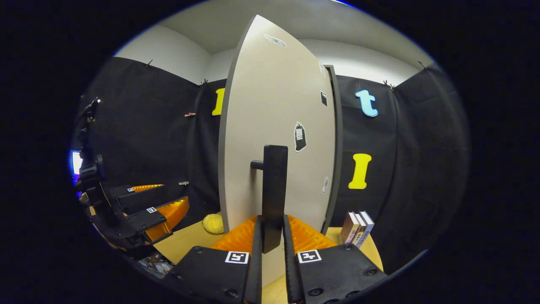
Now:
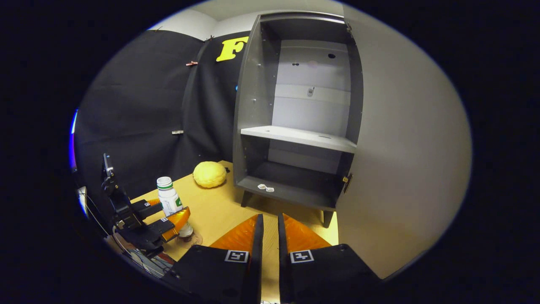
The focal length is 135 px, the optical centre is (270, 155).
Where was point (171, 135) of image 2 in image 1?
[177, 186]
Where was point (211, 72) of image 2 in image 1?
[208, 126]
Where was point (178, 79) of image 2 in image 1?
[179, 131]
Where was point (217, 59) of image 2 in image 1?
[213, 112]
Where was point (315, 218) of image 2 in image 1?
hidden
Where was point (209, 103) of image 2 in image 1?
[209, 159]
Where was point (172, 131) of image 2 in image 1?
[178, 182]
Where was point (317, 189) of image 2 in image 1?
hidden
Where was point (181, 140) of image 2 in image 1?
[187, 190]
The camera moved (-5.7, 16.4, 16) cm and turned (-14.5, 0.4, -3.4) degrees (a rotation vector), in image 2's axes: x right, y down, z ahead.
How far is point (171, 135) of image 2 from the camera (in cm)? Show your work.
In image 1: (177, 186)
Lens distortion: too large to triangulate
Depth ~ 81.0 cm
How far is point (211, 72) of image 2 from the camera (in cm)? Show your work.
In image 1: (208, 126)
Lens distortion: too large to triangulate
Depth ~ 77.2 cm
